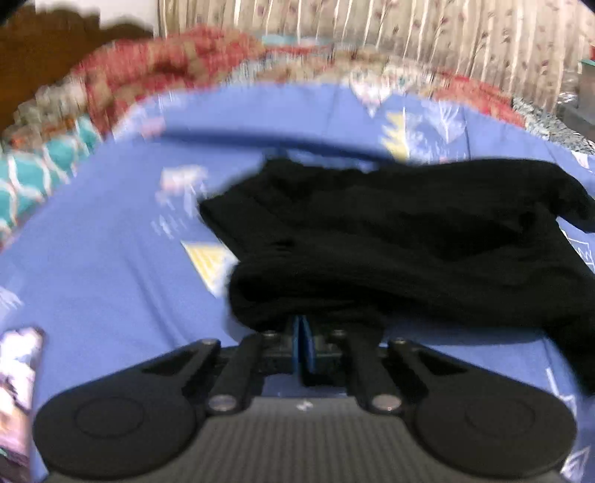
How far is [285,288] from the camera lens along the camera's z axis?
16.5 cm

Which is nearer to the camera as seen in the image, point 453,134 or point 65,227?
point 65,227

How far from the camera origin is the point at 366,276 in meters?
0.166

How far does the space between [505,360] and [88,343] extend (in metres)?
0.360

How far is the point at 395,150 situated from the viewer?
1.320 ft

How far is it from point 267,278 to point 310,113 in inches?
15.76

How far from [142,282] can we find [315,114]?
1.291 feet

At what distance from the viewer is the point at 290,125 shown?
0.441m

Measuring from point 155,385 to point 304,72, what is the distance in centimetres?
64.1

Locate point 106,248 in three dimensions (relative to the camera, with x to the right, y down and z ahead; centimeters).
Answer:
(-22.9, -1.1, 26.5)

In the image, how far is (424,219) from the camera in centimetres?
22.3

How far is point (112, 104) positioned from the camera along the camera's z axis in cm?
48.3

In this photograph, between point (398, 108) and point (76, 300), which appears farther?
point (398, 108)

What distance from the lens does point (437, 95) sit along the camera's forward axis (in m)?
0.458

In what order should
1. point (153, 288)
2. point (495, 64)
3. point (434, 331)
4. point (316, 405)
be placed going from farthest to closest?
point (495, 64), point (153, 288), point (434, 331), point (316, 405)

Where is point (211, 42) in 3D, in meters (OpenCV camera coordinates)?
(-0.269, -0.620, 0.595)

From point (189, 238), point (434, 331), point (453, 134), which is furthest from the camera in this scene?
point (453, 134)

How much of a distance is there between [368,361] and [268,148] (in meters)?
0.425

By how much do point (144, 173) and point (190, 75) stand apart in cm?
42.4

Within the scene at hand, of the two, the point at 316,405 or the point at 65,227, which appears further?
the point at 65,227

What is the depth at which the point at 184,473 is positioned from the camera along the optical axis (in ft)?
0.119

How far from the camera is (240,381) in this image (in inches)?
2.74

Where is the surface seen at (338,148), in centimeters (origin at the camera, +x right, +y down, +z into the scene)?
(5.4, -17.4, 41.8)
